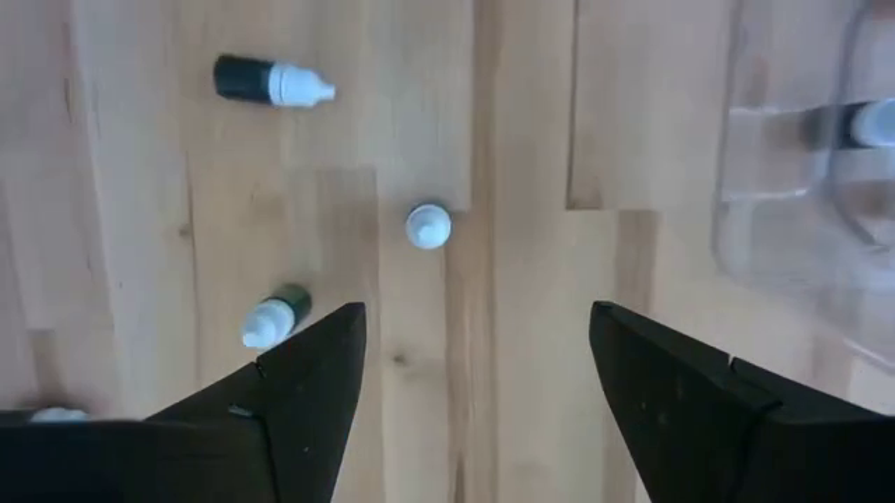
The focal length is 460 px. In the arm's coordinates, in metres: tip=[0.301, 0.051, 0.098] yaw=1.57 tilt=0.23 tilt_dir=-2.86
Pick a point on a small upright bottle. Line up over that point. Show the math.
Small upright bottle: at (428, 225)
Spot straight below the gripper: (482, 255)
Error right in the picture ~ -0.021 m
Error up in the picture ~ 0.018 m
Picture right, in the arm's axes = (cos(yaw), sin(yaw)) = (cos(1.57), sin(1.57)) = (0.001, 1.000)
Picture up, in the arm's axes = (-sin(yaw), cos(yaw)) = (-1.000, 0.001)
Move = error right * picture right + error up * picture up = -0.021 * (0.001, 1.000) + 0.018 * (-1.000, 0.001) = (-0.018, -0.021) m
Goal = tip + move = (0.301, 0.051) + (-0.018, -0.021) = (0.283, 0.030) m
Distance to move = sqrt((-0.018)**2 + (-0.021)**2) = 0.028 m
Lined up before moving (within 0.02 m)? 0.028 >= 0.02, so no
